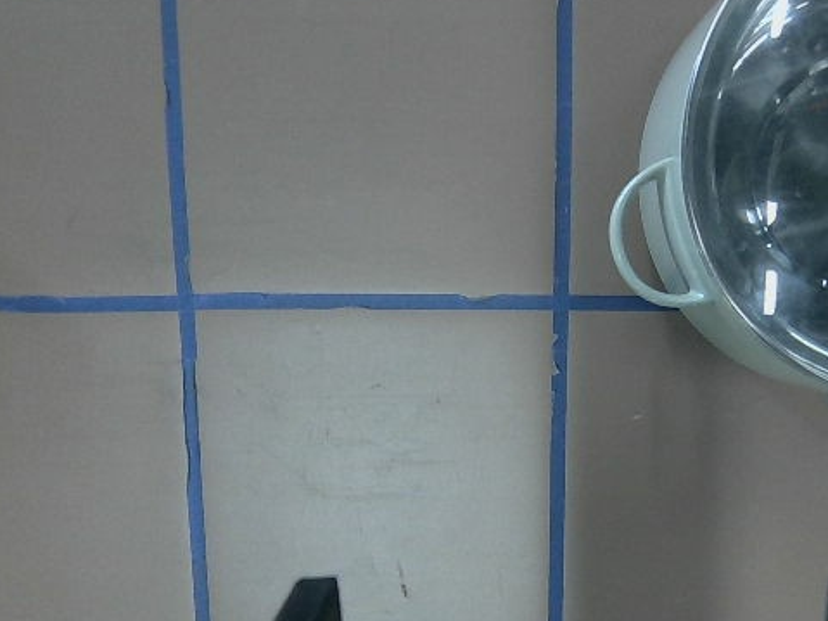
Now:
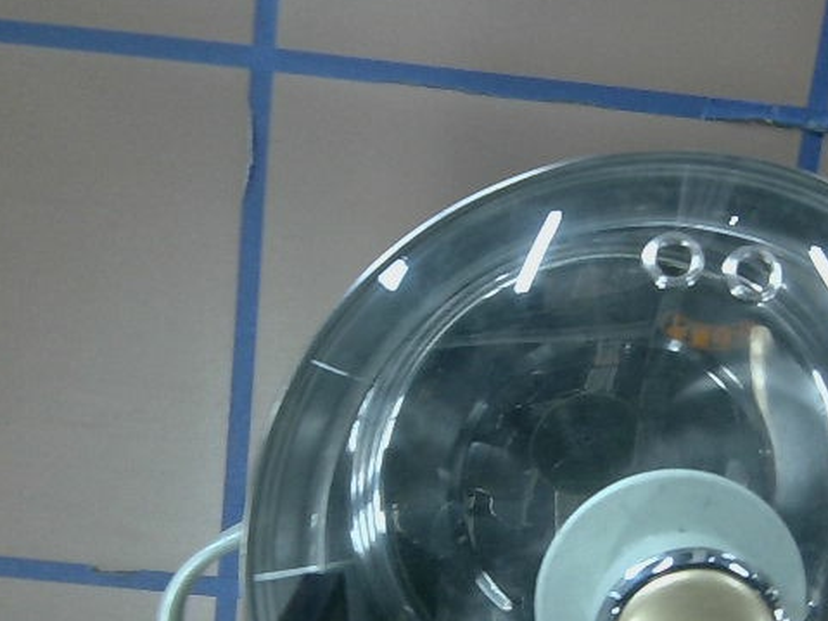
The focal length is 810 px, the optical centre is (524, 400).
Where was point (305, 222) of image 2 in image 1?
[609, 22]
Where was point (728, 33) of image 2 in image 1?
out of view
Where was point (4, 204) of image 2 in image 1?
[395, 31]
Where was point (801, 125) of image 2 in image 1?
out of view
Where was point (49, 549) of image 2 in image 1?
[434, 287]
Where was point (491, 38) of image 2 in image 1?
out of view
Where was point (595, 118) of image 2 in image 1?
out of view
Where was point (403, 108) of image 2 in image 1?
out of view
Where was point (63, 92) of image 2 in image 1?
out of view
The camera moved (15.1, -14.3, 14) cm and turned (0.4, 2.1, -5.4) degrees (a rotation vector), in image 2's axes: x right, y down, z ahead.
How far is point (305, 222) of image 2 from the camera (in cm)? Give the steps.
In image 1: (609, 22)
Lens distortion: small
With the camera's turn undone = (609, 22) rotated by (-0.4, -2.1, 5.4) degrees = (614, 39)
Parallax in x = 614 - 305 = 309 px
Pixels from centre = 614 - 524 = 90 px
Depth = (focal length * move right - pixels from centre * move ahead) / parallax = (810 * 15.1 - 90 * 14) / 309 = (12231 - 1260) / 309 = 10971 / 309 = 35.5 cm
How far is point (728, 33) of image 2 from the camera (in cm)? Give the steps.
In image 1: out of view, so can't triangulate
Depth: about 34.5 cm
